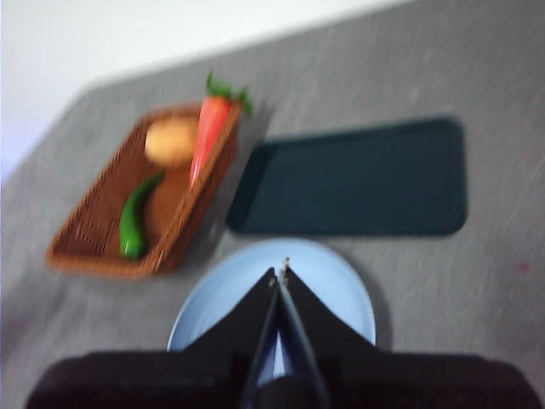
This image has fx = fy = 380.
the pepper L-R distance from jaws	Left 18.8 cm
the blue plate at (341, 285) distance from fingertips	24.2 cm
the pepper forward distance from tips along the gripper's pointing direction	34.8 cm
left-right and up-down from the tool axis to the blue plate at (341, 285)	Right 5.9 cm; down 13.1 cm
